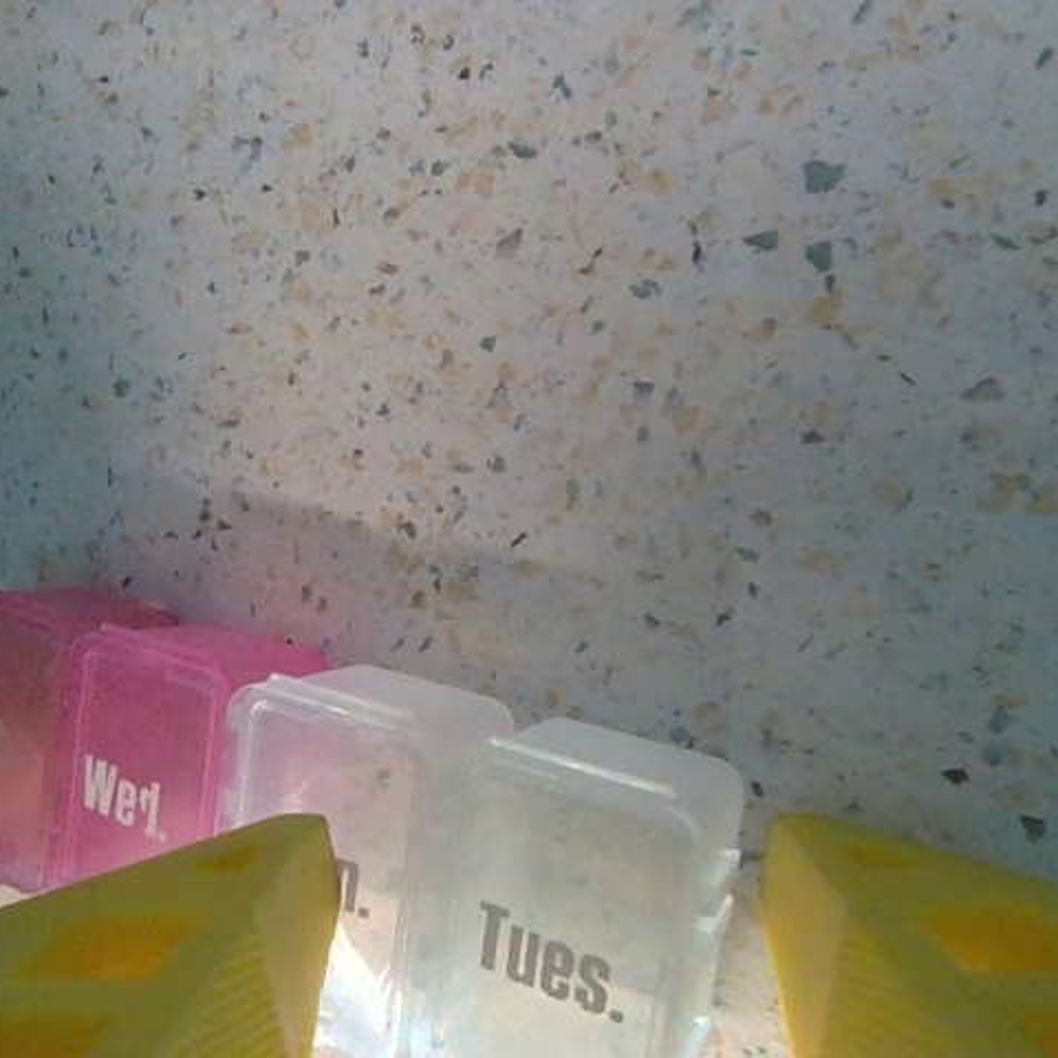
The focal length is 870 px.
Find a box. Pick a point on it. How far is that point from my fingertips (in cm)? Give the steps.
Where the fingertips would meet: pixel (547, 858), depth ~ 9.3 cm
Box: pixel (578, 854), depth ~ 8.5 cm
Forward = object depth - fingertip depth = 8.5 - 9.3 = -0.8 cm
Right of the fingertips ~ 0.3 cm
Down from the fingertips ~ -0.4 cm
Total distance = sqrt(forward**2 + right**2 + down**2) = sqrt((-0.8)**2 + 0.3**2 + (-0.4)**2) = 0.9 cm
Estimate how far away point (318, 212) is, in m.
0.12
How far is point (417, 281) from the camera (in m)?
0.12
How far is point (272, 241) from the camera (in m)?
0.13
